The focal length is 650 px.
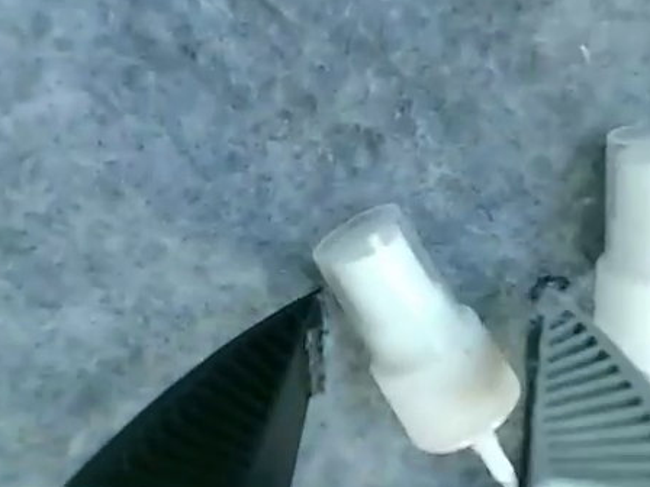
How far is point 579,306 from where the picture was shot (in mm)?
130

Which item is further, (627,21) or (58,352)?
(58,352)

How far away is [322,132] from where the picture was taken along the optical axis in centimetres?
11.8

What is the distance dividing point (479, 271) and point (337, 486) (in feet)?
0.188

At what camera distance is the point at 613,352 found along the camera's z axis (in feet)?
0.340

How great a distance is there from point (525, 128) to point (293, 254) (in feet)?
0.161

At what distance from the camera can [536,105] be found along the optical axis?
0.116 m

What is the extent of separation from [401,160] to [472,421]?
48 millimetres

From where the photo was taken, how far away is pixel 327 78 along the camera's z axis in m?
0.114

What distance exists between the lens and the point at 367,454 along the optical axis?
5.59 inches

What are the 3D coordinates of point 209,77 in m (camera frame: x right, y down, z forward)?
(-0.020, -0.029, 0.114)

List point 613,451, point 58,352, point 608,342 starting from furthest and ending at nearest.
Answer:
point 58,352
point 608,342
point 613,451

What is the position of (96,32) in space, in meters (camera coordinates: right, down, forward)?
(-0.039, -0.036, 0.112)

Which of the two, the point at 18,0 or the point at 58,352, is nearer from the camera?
the point at 18,0

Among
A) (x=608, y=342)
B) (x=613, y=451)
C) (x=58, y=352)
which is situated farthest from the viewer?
(x=58, y=352)

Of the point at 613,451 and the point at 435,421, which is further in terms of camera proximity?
the point at 435,421

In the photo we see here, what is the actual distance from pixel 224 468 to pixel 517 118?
76mm

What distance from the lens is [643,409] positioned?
0.092 m

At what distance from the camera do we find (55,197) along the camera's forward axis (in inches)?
4.80

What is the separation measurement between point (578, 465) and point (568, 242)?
0.174 ft

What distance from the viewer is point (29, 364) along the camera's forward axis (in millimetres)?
134

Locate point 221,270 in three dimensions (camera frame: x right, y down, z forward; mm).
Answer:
(-20, 5, 127)

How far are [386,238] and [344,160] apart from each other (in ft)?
0.056
